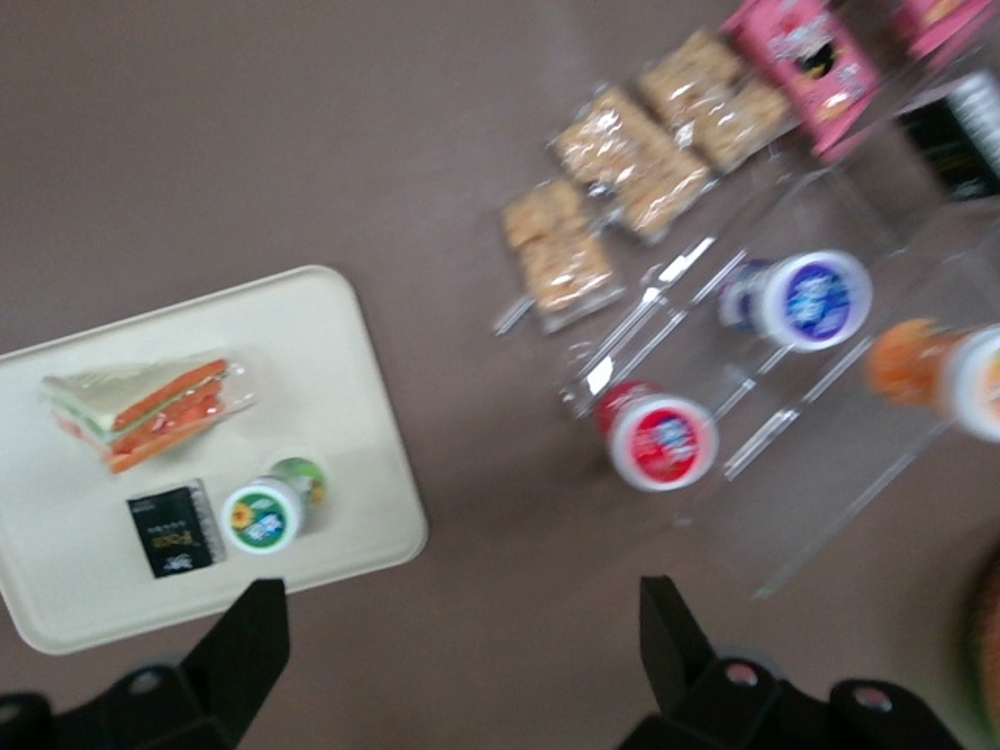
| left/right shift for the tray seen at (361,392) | 12cm to the left. |
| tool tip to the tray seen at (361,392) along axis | 36cm. |
